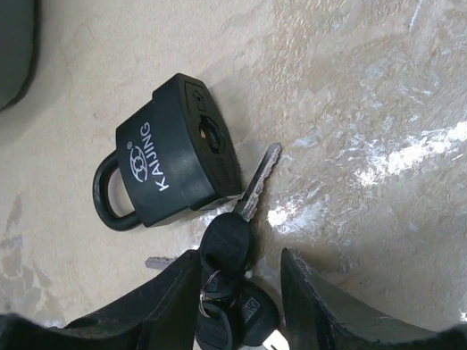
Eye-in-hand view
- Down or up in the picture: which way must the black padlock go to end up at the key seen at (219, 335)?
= down
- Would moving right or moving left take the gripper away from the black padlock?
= right
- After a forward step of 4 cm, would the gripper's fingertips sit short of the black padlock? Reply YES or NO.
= NO
